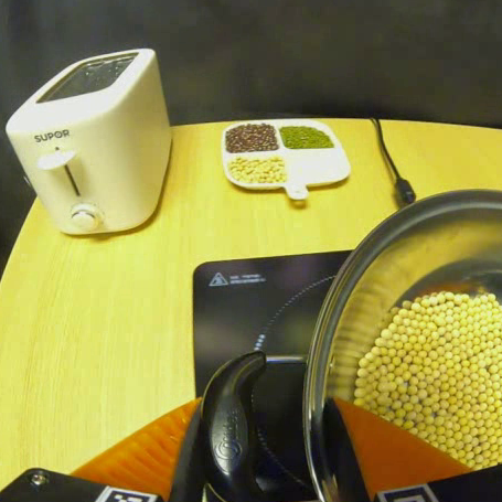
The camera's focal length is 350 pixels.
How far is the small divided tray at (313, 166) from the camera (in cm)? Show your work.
Real size: about 15.7 cm
Edges: (222, 159), (346, 159)
Size in pixels = 346 - 222 = 124 px
Distance from the camera = focal length * real size / size in pixels = 350 * 15.7 / 124 = 44.3 cm
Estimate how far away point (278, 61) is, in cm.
43.4
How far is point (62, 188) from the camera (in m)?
0.274
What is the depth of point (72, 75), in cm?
31.1
